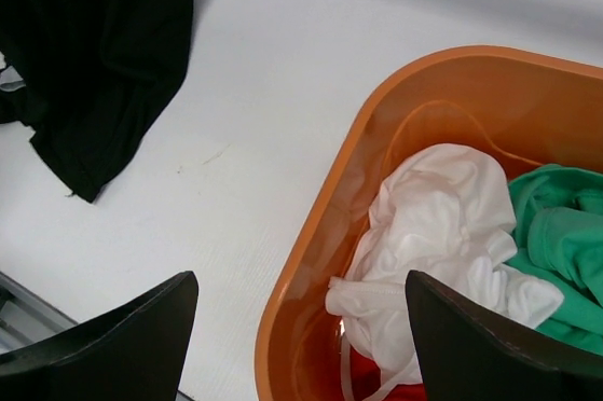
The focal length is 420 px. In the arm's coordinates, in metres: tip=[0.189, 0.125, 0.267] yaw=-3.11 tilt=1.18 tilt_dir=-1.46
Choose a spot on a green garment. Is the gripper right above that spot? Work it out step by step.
Green garment: pixel (580, 232)
Spot straight below the gripper: (346, 318)
Error right in the image: about 0.137 m
Error up in the image: about 0.041 m
Image right, in the arm's axes = (cos(yaw), sin(yaw)) = (cos(-3.11), sin(-3.11)) = (-1.000, -0.032)
Image up, in the arm's axes = (-sin(yaw), cos(yaw)) = (0.032, -1.000)
Move = error right * image right + error up * image up = 0.137 * (-1.000, -0.032) + 0.041 * (0.032, -1.000) = (-0.136, -0.045) m
Goal = tip + move = (0.189, 0.125) + (-0.136, -0.045) = (0.053, 0.080) m
Length of the move = sqrt((-0.136)^2 + (-0.045)^2) = 0.143 m
Lined up (within 0.02 m)? 0.143 >= 0.02, so no
